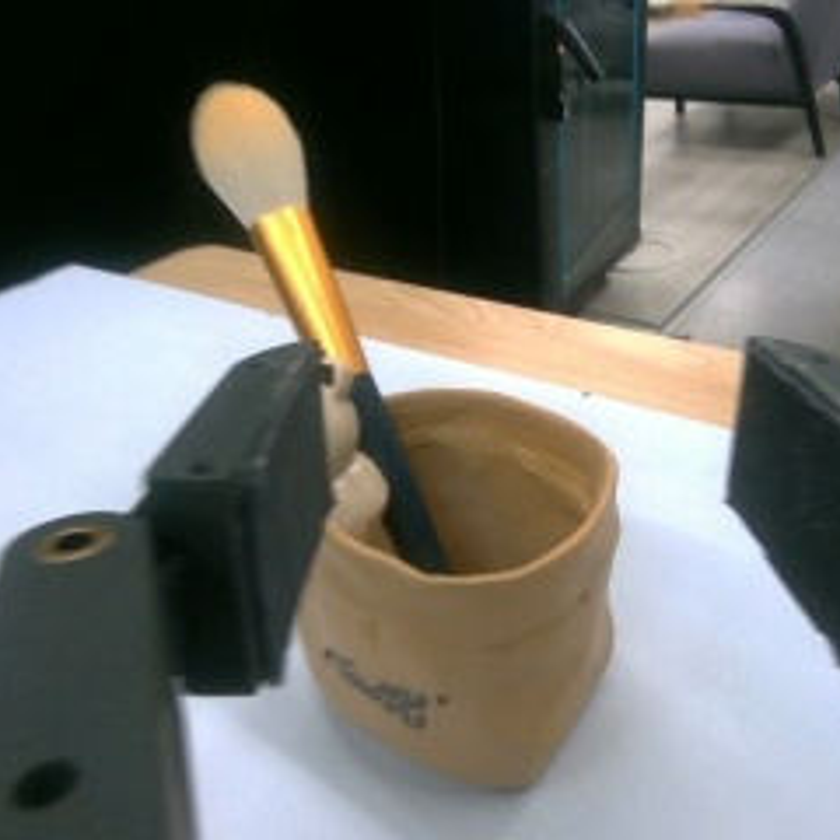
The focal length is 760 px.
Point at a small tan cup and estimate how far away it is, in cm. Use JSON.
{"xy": [456, 656], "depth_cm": 16.2}
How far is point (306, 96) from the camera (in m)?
1.33
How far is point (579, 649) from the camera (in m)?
0.18
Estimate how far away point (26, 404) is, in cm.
37.6
